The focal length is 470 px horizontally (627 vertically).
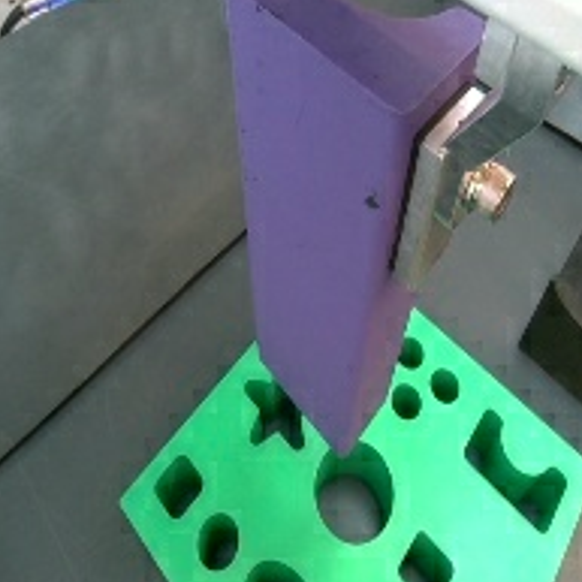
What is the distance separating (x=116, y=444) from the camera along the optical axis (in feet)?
1.271

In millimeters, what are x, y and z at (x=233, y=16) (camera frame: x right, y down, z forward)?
(-16, -59, 133)

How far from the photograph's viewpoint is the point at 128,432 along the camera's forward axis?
0.391 metres

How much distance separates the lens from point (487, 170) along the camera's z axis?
114 mm

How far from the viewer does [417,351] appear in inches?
14.75

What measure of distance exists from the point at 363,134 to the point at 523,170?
479mm

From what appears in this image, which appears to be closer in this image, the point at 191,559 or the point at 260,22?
the point at 260,22

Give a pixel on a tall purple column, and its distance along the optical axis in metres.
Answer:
[336,155], 0.128 metres

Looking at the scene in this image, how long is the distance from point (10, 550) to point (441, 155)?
37.9cm

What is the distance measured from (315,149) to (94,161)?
1.064 feet

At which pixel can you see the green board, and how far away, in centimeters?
(215, 502), 31.5 centimeters

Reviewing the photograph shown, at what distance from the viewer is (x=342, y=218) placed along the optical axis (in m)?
0.141

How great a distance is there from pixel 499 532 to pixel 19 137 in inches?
16.13

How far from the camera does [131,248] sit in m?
0.421

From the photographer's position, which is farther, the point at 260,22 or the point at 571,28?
the point at 260,22

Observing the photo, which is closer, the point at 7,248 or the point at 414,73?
the point at 414,73

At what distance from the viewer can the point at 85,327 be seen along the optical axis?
0.404 meters

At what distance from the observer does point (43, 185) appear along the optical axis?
0.382 m

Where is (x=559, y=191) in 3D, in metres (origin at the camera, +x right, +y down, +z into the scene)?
(0.296, -0.082, 0.506)
